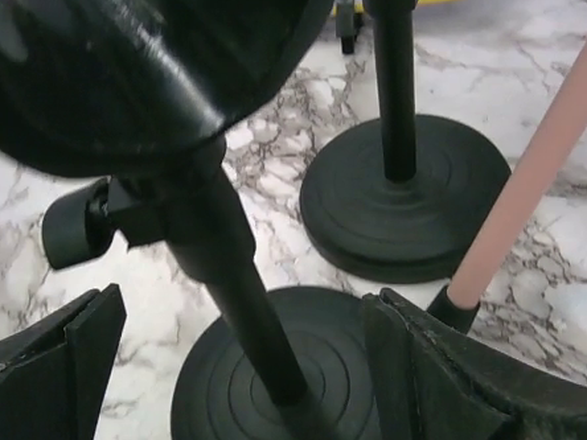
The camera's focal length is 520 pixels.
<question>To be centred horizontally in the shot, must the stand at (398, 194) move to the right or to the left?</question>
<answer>Left.</answer>
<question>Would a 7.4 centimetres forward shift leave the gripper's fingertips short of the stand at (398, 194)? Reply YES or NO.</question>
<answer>YES.</answer>
